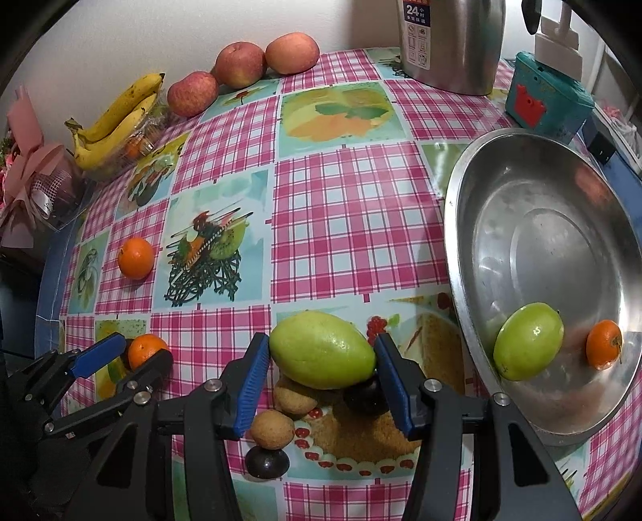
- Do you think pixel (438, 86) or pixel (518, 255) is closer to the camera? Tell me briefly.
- Weighing pixel (438, 86) against pixel (518, 255) for camera distance, the nearer is pixel (518, 255).
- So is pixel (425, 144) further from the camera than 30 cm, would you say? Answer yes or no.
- no
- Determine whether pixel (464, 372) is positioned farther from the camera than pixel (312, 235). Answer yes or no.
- no
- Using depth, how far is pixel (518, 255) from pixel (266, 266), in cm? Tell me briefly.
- The distance from pixel (518, 255) to pixel (266, 266) is 18.1 cm.
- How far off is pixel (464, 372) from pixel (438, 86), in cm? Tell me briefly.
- The distance of pixel (438, 86) from pixel (464, 372) is about 28.9 cm.
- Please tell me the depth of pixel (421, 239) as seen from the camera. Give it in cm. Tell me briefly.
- From the lens, pixel (421, 239) is about 15.1 cm away.
